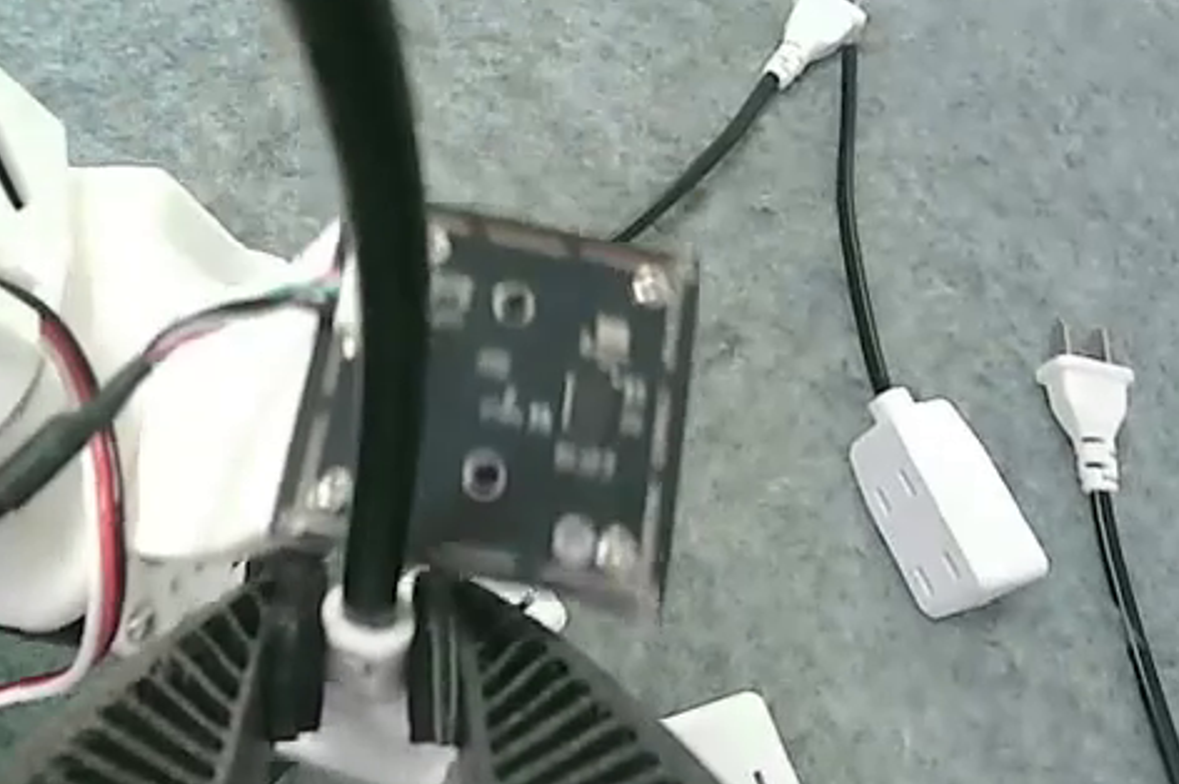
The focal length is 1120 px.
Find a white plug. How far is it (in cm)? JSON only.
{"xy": [945, 510], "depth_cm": 27.6}
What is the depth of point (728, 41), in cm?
35.0
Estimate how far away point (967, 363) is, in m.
0.32
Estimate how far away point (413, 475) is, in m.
0.11
